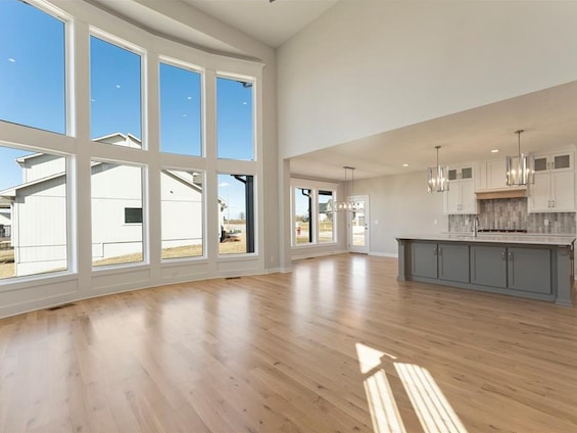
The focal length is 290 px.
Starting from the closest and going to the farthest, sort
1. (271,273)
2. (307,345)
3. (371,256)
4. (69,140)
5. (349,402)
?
1. (349,402)
2. (307,345)
3. (69,140)
4. (271,273)
5. (371,256)

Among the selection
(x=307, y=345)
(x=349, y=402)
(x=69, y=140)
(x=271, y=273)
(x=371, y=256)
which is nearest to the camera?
(x=349, y=402)

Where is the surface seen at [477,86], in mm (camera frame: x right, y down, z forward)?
(2389, -1642, 3535)

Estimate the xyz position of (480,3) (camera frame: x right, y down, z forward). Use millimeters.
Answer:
(2364, -2615, 3441)

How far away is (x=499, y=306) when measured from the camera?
3894 mm

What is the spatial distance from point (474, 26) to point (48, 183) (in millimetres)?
6483

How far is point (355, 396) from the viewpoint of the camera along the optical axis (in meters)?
2.01

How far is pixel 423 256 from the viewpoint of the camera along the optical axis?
5.46m

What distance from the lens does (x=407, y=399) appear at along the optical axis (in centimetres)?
195

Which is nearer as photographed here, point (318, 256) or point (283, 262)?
point (283, 262)

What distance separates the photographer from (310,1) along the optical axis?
218 inches

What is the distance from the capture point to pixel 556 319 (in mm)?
3359

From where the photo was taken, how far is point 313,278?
245 inches

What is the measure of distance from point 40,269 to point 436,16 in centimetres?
685

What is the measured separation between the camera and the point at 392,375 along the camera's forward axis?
2259mm

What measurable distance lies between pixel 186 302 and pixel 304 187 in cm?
613

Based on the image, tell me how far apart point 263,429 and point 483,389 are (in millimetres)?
1588

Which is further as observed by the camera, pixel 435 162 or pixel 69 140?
pixel 435 162

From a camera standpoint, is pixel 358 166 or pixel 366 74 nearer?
pixel 366 74

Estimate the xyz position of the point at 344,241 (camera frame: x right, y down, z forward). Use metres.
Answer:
(2.17, 0.95, 10.95)

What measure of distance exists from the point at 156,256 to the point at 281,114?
164 inches

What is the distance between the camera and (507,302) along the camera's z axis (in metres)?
4.06

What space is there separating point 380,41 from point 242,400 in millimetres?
5209
